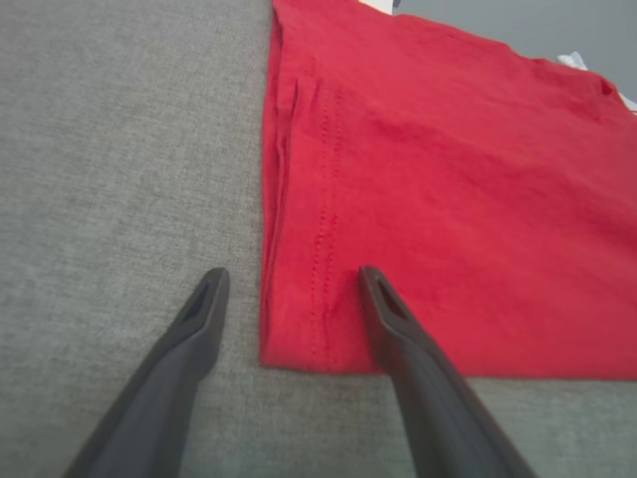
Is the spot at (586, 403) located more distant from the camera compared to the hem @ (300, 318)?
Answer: Yes.
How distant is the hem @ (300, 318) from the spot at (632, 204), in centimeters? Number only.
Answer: 17.4
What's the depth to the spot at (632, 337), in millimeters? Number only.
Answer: 128
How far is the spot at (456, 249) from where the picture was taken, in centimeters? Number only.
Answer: 12.4
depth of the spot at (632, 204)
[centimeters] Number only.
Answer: 15.9
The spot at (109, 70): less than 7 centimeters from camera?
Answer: No.
